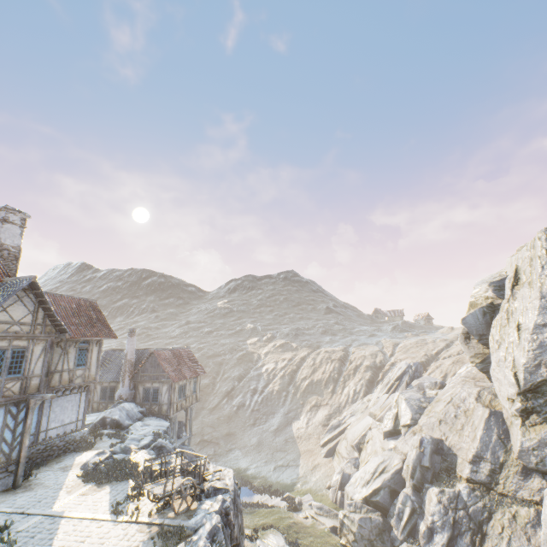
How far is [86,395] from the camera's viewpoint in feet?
62.2

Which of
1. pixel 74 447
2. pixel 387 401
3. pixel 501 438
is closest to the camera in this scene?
pixel 74 447

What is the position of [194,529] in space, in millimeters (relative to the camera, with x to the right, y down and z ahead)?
(-2807, 9089, 9711)

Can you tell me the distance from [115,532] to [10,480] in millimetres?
7857

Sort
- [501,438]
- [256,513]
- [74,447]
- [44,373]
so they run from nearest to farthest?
[44,373]
[74,447]
[501,438]
[256,513]

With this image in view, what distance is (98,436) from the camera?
2008cm

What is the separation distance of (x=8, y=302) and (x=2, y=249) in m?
4.79

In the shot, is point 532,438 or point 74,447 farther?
point 74,447

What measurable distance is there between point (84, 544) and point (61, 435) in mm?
10608

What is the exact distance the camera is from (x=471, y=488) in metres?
18.3

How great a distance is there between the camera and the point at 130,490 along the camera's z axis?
1214cm

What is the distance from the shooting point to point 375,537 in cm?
1944

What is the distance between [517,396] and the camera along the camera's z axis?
1634 cm

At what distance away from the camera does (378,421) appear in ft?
106

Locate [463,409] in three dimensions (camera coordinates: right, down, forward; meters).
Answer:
(16.20, 11.61, 23.30)

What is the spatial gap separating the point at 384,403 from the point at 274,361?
32.6 meters

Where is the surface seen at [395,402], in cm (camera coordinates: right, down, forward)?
(1362, 1448, 3058)

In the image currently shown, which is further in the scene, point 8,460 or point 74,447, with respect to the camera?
point 74,447

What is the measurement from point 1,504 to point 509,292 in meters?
31.0

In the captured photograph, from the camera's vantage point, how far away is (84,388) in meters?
18.8

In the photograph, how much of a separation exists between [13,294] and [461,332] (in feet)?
116

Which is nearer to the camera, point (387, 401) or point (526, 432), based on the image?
point (526, 432)

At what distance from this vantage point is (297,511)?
26.1m
